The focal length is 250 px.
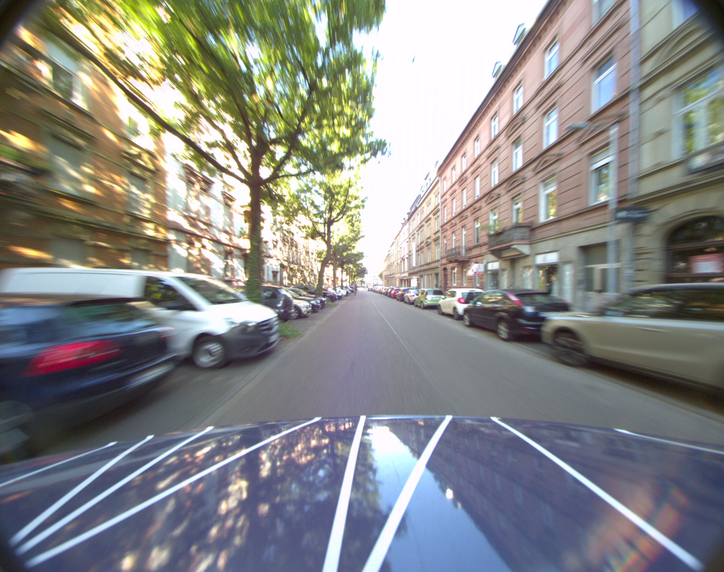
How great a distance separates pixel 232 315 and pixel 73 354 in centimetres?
276

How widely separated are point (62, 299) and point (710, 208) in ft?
50.2

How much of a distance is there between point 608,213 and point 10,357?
1499cm

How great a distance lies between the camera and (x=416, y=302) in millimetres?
19627

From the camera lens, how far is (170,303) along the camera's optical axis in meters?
4.77

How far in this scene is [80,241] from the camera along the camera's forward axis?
9.39 meters

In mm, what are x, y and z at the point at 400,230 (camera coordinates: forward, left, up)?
(61221, -8966, 14070)

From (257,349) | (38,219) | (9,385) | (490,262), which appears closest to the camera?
(9,385)

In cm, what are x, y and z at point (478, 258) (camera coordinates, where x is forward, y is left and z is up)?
(2099, -947, 247)

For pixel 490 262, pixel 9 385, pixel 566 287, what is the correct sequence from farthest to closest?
pixel 490 262, pixel 566 287, pixel 9 385

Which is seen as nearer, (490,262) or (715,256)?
(715,256)

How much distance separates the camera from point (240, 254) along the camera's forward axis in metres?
21.8

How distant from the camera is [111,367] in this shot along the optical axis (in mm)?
2626

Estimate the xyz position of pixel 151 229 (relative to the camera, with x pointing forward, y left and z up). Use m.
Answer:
(12.49, 10.42, 2.91)

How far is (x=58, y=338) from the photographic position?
8.10ft

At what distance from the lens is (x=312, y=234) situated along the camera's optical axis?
69.1 feet

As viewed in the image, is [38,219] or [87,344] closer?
[87,344]

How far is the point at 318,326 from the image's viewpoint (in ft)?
36.3

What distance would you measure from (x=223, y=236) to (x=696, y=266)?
2368cm

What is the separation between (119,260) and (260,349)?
34.7 feet

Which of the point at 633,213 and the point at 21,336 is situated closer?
the point at 21,336

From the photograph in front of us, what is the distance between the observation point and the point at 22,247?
7.82m

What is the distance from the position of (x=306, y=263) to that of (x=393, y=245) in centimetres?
4005
